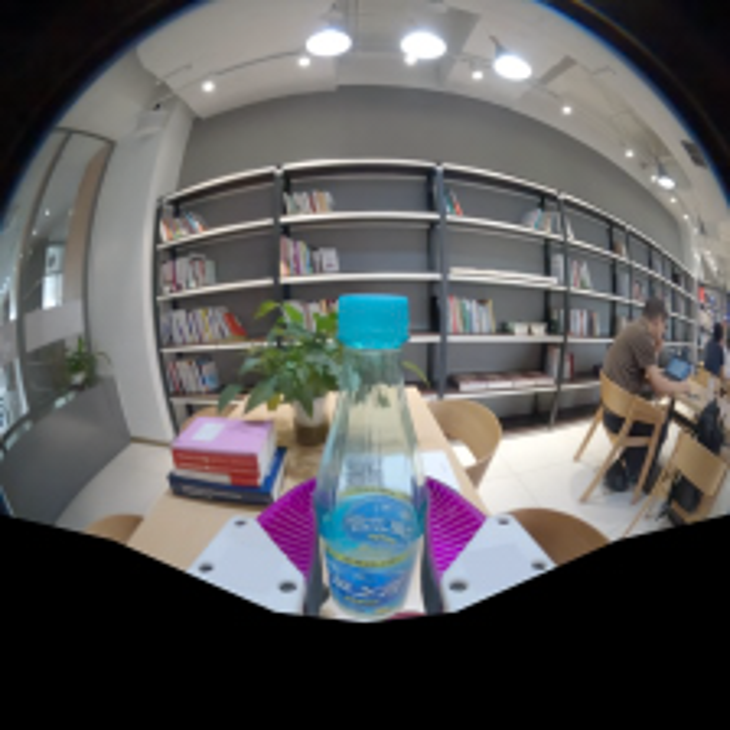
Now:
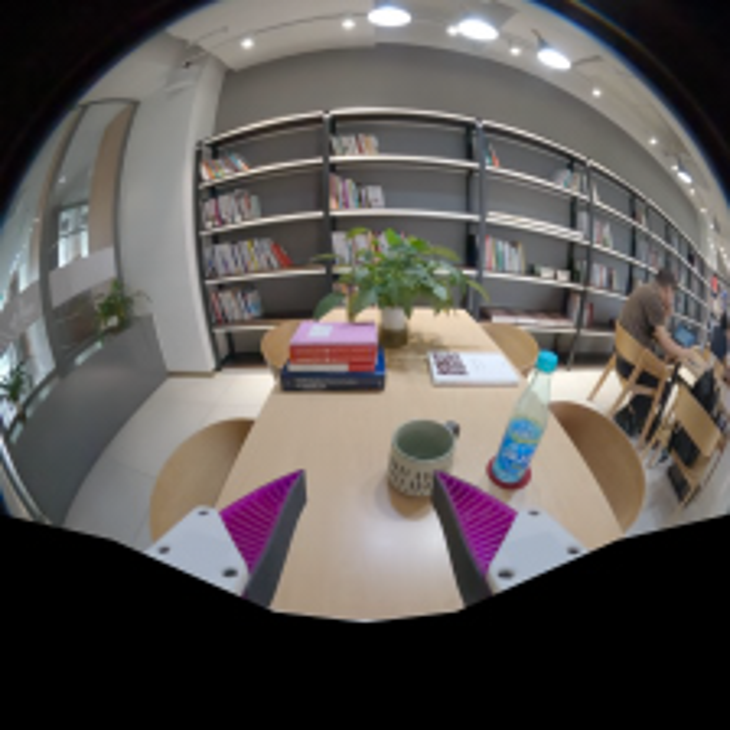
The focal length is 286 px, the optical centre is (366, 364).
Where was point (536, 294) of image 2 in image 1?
[509, 354]
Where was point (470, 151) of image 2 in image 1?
[431, 201]
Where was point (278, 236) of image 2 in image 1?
[232, 304]
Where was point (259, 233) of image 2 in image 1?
[212, 300]
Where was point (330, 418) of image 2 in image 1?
[205, 538]
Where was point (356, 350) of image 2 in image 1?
[236, 461]
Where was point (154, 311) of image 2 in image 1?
[116, 373]
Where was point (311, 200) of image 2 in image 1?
[265, 265]
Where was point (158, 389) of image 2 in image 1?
[121, 452]
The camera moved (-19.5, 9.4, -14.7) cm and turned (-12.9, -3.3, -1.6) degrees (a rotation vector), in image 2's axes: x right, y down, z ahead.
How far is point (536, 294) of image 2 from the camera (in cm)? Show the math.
Same point in image 1: (509, 354)
Lens distortion: too large to triangulate
Depth by eye ≈ 223.1 cm
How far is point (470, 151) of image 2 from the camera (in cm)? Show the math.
Same point in image 1: (431, 201)
Lens distortion: too large to triangulate
Depth by eye ≈ 162.5 cm
